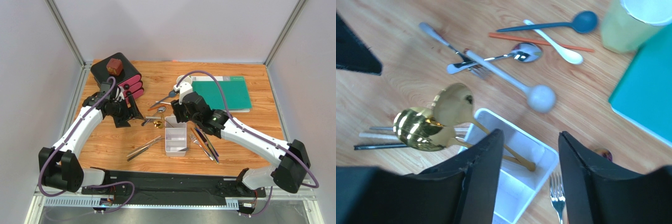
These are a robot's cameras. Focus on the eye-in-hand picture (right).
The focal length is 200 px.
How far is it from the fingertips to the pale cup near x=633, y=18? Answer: About 8.0 inches.
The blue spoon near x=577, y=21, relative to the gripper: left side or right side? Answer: Right.
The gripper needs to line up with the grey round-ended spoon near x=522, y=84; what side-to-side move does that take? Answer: Left: 0.6 inches.
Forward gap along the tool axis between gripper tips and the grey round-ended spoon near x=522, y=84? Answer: About 6.7 inches.
